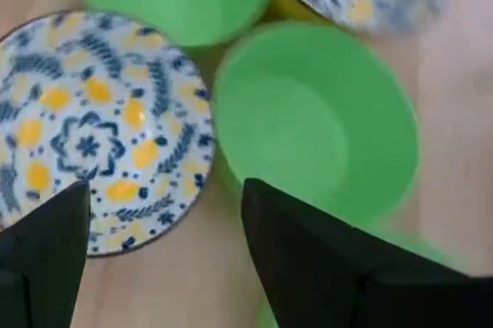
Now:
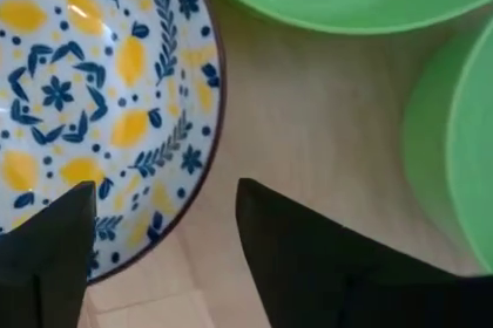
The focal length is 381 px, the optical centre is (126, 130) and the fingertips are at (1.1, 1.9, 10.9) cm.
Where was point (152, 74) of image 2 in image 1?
[154, 168]
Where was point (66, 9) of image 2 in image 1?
[124, 104]
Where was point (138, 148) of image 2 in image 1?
[123, 204]
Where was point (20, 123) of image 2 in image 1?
[53, 150]
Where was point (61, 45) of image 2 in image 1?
[108, 121]
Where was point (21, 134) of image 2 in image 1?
[50, 156]
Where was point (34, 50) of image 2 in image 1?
[89, 114]
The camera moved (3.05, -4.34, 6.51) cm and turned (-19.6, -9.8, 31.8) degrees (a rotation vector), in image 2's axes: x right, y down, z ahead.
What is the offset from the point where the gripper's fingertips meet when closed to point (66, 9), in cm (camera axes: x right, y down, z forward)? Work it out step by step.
Same point in image 1: (124, 104)
Lens distortion: small
Corrected for the turn = (124, 104) rotated by (19.6, 9.8, -31.8) degrees = (137, -43)
Parallax in x = 137 − 66 = 71 px
Pixels from centre = 137 − 126 = 11 px
Depth = (focal length × move right − pixels from centre × move ahead) ÷ parallax = (381 × 3.05 − 11 × 6.51) ÷ 71 = (1162.05 − 71.61) ÷ 71 = 1090.44 ÷ 71 = 15.4 cm
Right of the camera = (x − centre x) × depth ÷ focal length = (66 − 126) × 15.4 ÷ 381 = -2.4 cm
Down from the camera = (y − centre y) × depth ÷ focal length = (9 − 130) × 15.4 ÷ 381 = -4.9 cm
From the fingertips = (right, down, depth) − fingertips = (-2.4, -4.9, 15.4) − (1.1, 1.9, 10.9) = (-3.5, -6.8, 4.5) cm
Is that point where the fingertips would close? no
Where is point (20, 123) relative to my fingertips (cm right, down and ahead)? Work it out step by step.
Same point in image 1: (53, 150)
Lens distortion: small
Corrected for the turn = (53, 150) rotated by (19.6, 9.8, -31.8) degrees = (101, 43)
Parallax in x = 101 − 20 = 81 px
Pixels from centre = 101 − 126 = -25 px
Depth = (focal length × move right − pixels from centre × move ahead) ÷ parallax = (381 × 3.05 − (-25) × 6.51) ÷ 81 = (1162.05 − (-162.75)) ÷ 81 = 1324.8 ÷ 81 = 16.4 cm
Right of the camera = (x − centre x) × depth ÷ focal length = (20 − 126) × 16.4 ÷ 381 = -4.6 cm
Down from the camera = (y − centre y) × depth ÷ focal length = (123 − 130) × 16.4 ÷ 381 = -0.3 cm
From the fingertips = (right, down, depth) − fingertips = (-4.6, -0.3, 16.4) − (1.1, 1.9, 10.9) = (-5.7, -2.2, 5.5) cm
Is that point where the fingertips would close? no
